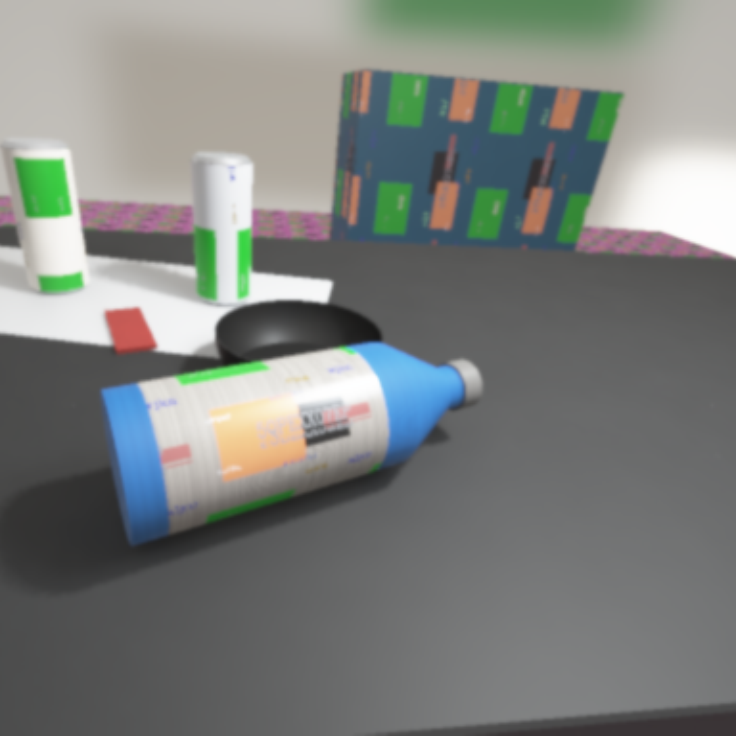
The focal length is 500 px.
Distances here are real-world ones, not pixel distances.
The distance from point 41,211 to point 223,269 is 16.3 centimetres.
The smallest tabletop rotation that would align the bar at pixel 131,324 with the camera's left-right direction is 59 degrees.
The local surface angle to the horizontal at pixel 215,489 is 86 degrees.
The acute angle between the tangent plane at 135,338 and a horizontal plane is 1 degree.
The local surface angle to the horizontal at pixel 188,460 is 59 degrees.
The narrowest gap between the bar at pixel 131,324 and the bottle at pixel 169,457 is 14.7 centimetres.
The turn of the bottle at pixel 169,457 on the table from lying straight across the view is 33 degrees.
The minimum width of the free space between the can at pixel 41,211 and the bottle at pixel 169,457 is 28.4 centimetres.
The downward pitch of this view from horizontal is 28 degrees.
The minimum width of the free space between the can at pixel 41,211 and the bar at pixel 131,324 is 6.0 centimetres.
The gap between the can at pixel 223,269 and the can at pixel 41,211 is 10.9 centimetres.
